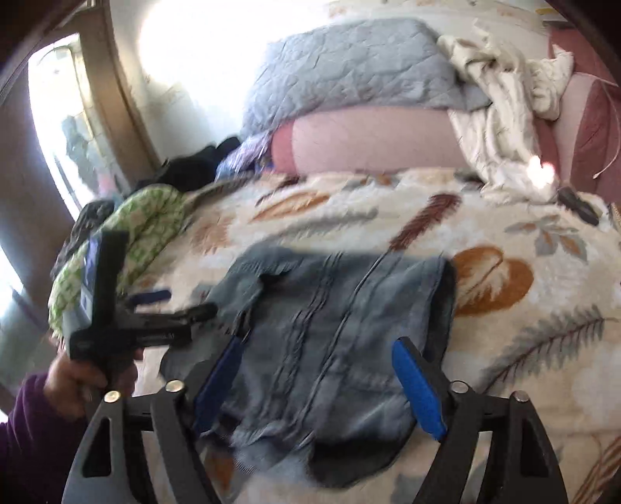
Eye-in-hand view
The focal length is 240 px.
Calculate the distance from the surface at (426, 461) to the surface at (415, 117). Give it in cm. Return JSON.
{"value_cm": 59.7}

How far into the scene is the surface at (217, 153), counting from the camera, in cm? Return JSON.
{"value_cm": 79.3}

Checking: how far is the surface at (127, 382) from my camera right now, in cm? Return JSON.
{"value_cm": 16.3}

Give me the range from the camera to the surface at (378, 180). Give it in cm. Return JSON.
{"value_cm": 48.1}

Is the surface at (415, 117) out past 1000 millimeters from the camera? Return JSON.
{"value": false}

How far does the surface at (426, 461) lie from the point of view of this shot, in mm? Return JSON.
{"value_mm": 121}

